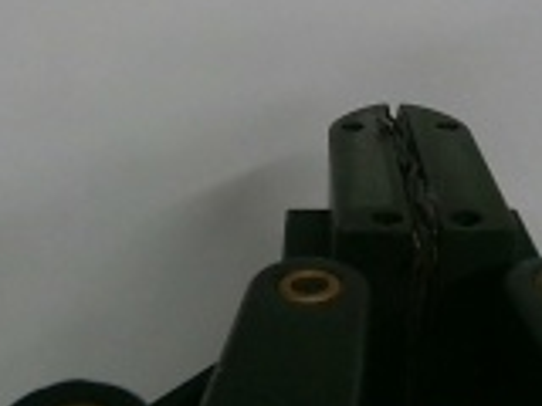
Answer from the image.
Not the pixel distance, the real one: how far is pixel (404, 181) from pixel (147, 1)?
Approximately 81 millimeters.
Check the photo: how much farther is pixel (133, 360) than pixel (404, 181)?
Estimated 32 millimeters.
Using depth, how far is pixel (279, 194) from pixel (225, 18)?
That's roughly 39 millimeters.
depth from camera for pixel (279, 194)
Roughly 131 millimeters from the viewpoint.
